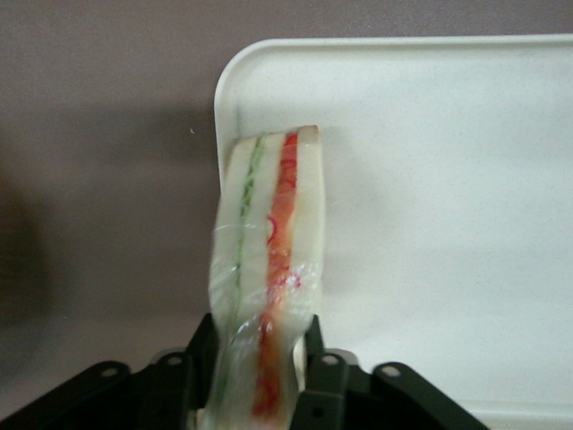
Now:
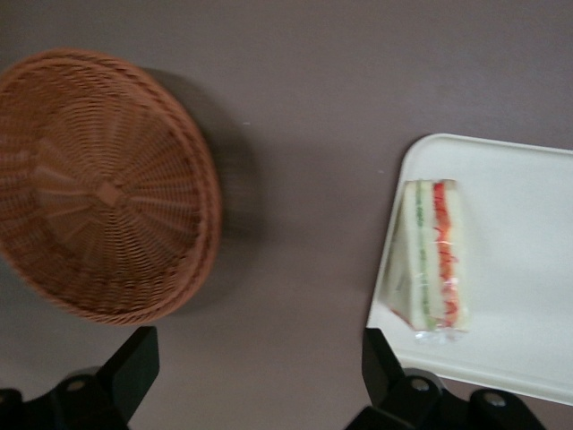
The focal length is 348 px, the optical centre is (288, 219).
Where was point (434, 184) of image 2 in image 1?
[285, 138]
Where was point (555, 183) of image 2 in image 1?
[480, 104]
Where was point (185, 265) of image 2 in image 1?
out of view
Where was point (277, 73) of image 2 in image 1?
out of view
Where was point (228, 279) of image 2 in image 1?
[18, 336]
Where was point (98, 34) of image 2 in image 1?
out of view
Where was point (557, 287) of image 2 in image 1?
[505, 272]
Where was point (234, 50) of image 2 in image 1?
out of view
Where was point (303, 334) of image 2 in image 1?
hidden
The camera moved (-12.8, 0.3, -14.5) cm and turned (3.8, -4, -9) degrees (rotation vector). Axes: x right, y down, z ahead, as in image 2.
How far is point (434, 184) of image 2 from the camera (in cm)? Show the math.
Match in image 1: (285, 138)
Lens distortion: small
Corrected for the turn = (285, 138) rotated by (-3.8, 4, 9) degrees = (320, 164)
Disparity in x = 320 − 434 = -114 px
Pixels from centre = 320 − 288 = 32 px
Depth = (focal length × move right − pixels from centre × move ahead) ÷ disparity = (348 × (-12.8) − 32 × (-14.5)) ÷ (-114) = (-4454.4 − (-464)) ÷ (-114) = -3990.4 ÷ (-114) = 35.0 cm
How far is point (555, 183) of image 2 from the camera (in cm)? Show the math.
Match in image 1: (480, 104)
Lens distortion: small
Corrected for the turn = (480, 104) rotated by (-3.8, 4, 9) degrees = (524, 159)
Disparity in x = 524 − 555 = -31 px
Pixels from centre = 524 − 288 = 236 px
Depth = (focal length × move right − pixels from centre × move ahead) ÷ disparity = (348 × (-12.8) − 236 × (-14.5)) ÷ (-31) = (-4454.4 − (-3422)) ÷ (-31) = -1032.4 ÷ (-31) = 33.3 cm
